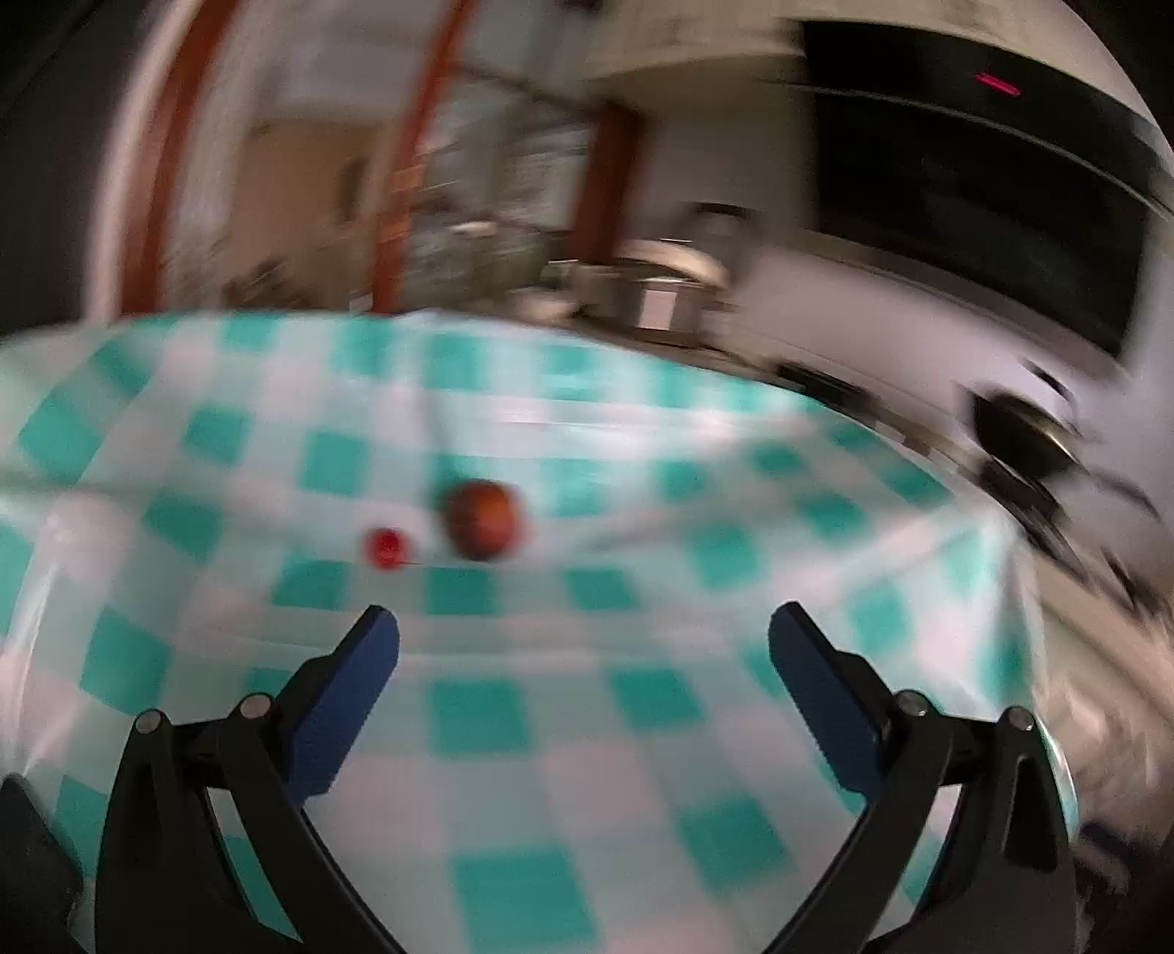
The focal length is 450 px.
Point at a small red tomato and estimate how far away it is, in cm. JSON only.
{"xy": [389, 548], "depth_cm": 31.6}
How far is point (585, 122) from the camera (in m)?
1.28
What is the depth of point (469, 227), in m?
1.35
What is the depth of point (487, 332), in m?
0.40
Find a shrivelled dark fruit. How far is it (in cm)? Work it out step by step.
Location: (483, 514)
Endpoints: (471, 480), (495, 557)
Apparent size = sqrt((495 - 471)^2 + (557 - 480)^2) = 81 px
Real size ≈ 6.5 cm
Depth = focal length * real size / apparent size = 450 * 6.5 / 81 = 36.1 cm
